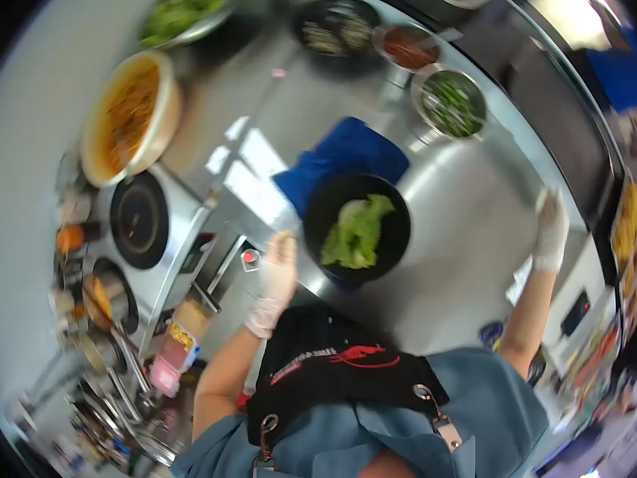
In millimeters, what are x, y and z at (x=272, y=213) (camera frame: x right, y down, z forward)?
(-96, -54, 505)

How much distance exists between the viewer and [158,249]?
0.544 m

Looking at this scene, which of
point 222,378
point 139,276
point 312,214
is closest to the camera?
point 222,378

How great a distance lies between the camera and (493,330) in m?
0.495

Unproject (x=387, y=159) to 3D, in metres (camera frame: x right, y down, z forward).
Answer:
(0.139, -0.163, 0.466)

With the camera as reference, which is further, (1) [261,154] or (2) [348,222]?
(1) [261,154]

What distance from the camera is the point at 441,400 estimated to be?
206 mm

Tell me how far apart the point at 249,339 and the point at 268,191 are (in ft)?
0.952

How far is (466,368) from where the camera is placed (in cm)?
24.1

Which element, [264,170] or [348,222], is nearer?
[348,222]

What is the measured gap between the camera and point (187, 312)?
3.239 feet

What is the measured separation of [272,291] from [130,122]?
0.605 m

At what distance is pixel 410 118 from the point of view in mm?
488

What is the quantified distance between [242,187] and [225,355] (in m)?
0.336

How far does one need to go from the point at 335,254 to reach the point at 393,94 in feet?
1.255

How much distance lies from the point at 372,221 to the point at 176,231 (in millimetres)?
458

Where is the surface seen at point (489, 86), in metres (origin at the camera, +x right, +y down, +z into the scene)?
(0.348, -0.327, 0.341)

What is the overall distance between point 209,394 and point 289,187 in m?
0.408

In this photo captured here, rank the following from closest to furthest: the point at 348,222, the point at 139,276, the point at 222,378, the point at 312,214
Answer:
the point at 222,378 < the point at 348,222 < the point at 312,214 < the point at 139,276

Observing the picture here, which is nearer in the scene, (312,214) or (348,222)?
(348,222)

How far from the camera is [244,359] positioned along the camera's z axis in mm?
347

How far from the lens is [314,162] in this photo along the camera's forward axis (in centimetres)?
46.7

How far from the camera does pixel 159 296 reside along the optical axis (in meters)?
0.567
